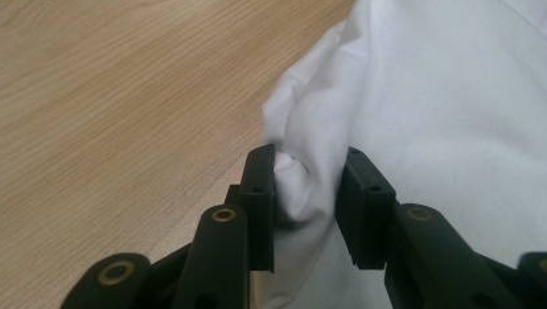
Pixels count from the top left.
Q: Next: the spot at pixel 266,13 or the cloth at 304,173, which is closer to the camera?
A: That would be the cloth at 304,173.
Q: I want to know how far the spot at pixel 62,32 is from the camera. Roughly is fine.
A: Around 14 cm.
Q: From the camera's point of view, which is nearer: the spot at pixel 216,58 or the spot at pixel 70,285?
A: That's the spot at pixel 70,285.
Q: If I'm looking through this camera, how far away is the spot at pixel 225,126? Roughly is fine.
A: 12 cm from the camera.
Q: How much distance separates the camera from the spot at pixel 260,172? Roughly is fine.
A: Maybe 8 cm.
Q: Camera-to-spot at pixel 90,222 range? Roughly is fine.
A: It's about 11 cm away.
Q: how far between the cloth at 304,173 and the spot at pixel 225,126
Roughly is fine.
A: About 5 cm.
